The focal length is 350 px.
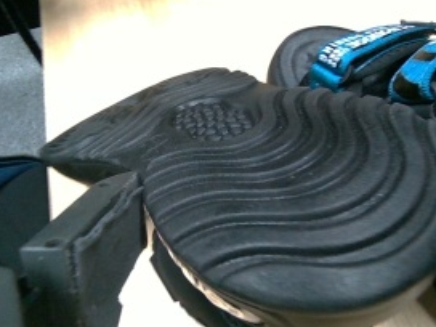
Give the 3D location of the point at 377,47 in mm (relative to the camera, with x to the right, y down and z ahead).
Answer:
(68, -50, 142)

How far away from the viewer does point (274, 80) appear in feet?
0.590

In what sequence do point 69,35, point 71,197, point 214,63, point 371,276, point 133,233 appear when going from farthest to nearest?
point 69,35 > point 214,63 > point 71,197 > point 133,233 > point 371,276

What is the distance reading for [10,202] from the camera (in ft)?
0.945

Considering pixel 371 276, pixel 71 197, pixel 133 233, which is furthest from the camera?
pixel 71 197

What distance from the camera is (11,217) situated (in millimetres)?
282

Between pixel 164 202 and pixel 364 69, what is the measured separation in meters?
0.106

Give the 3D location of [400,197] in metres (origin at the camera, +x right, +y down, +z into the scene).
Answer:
(0.039, 0.007, 0.070)

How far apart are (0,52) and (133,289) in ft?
5.240

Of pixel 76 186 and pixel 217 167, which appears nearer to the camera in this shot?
pixel 217 167

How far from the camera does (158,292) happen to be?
16.3 cm

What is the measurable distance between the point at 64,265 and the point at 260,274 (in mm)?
35

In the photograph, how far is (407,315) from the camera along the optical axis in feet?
0.452

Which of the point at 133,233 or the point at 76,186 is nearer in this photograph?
the point at 133,233

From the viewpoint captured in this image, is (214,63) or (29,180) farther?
(29,180)

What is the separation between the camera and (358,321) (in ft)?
0.210

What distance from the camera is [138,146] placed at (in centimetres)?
10.5

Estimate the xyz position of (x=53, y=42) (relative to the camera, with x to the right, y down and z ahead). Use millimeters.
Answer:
(-130, -97, 291)

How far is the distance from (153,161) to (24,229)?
0.730 feet

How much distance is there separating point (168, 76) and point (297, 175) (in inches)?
7.26

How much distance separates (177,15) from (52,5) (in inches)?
4.77

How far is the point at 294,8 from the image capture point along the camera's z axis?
27.0 centimetres

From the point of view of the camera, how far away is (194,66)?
24.7cm
